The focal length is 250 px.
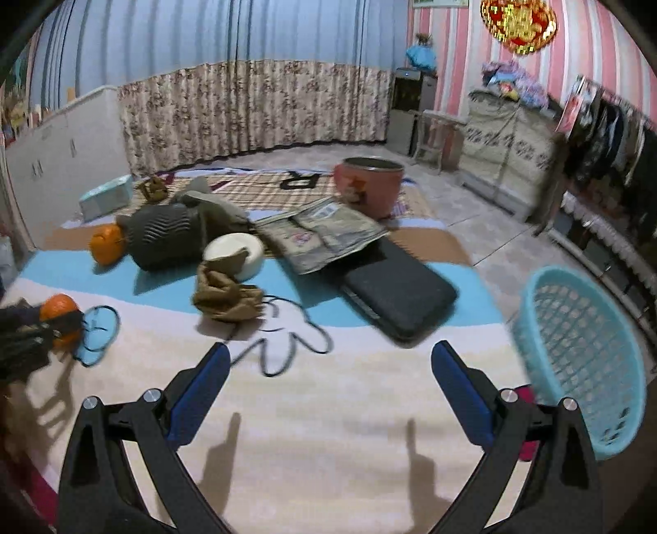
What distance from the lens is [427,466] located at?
0.11 m

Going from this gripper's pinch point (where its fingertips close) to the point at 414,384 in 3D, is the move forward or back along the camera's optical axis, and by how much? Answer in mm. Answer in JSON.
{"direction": "forward", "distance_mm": 24}

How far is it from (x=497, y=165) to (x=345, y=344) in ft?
6.71

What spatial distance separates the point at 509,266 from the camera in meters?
1.07

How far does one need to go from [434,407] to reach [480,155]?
6.944 ft

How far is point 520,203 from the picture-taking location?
1.48 meters

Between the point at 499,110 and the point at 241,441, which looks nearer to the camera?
the point at 241,441

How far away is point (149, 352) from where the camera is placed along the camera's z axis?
15.1 cm

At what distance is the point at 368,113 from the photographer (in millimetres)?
2448

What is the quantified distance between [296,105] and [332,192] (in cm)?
231.4

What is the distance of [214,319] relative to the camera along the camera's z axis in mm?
183

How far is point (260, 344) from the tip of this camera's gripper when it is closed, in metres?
0.07

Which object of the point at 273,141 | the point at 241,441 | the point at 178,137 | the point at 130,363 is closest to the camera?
the point at 241,441

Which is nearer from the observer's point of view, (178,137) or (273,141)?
(178,137)

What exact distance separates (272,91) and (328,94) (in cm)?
60.1

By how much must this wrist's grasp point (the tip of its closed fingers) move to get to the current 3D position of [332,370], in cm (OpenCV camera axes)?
(0.1, 3.1, 3.1)

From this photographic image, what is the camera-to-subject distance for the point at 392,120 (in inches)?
96.45

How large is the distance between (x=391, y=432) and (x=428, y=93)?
2.94 meters

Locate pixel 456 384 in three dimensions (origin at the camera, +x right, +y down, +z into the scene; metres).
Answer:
(0.047, 0.043, 0.079)

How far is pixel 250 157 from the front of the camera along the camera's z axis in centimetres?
214.4

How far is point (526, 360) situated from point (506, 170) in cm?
195.0

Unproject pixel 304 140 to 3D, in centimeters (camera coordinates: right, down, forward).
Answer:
(-26.4, -135.6, 240.4)

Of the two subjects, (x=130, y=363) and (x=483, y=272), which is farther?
(x=483, y=272)

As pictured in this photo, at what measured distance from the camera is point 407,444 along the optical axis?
4.71 inches

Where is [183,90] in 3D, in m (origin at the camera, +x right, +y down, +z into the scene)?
(-1.226, -1.497, 1.455)

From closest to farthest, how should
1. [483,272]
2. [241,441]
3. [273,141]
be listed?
[241,441]
[483,272]
[273,141]

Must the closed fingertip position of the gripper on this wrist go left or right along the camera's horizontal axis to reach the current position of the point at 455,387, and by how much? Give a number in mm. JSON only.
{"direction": "right", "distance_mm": 47}
